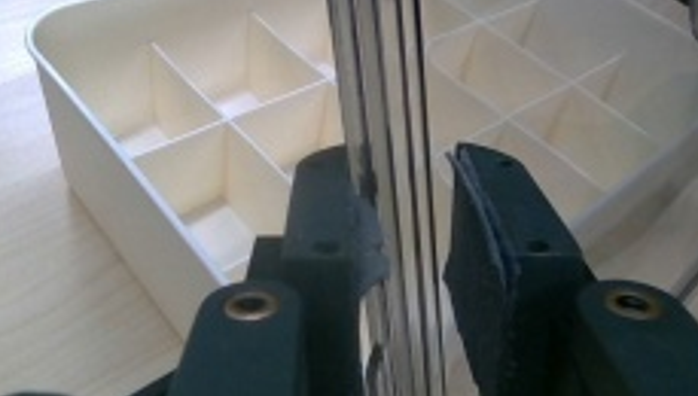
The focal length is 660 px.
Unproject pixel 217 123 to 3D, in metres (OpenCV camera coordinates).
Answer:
(-0.054, -0.031, 0.272)

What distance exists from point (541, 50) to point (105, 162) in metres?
0.15

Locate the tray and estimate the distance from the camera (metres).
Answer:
(199, 114), 0.291 metres

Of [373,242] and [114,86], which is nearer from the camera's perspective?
[373,242]

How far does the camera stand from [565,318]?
7.6 cm

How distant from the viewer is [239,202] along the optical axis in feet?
0.97

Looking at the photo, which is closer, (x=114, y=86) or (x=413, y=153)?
(x=413, y=153)

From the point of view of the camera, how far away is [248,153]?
0.27 m

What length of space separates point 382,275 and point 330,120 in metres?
0.23

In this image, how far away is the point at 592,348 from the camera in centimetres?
6.8

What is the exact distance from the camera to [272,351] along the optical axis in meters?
0.07

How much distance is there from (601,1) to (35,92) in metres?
0.28

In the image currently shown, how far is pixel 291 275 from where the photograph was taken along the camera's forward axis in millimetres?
79

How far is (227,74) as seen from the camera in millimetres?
344

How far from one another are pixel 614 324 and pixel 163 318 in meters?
0.22

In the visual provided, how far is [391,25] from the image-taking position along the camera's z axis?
0.268 ft

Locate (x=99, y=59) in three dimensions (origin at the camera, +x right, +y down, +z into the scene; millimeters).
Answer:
(-111, -61, 288)

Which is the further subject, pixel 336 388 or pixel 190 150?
pixel 190 150
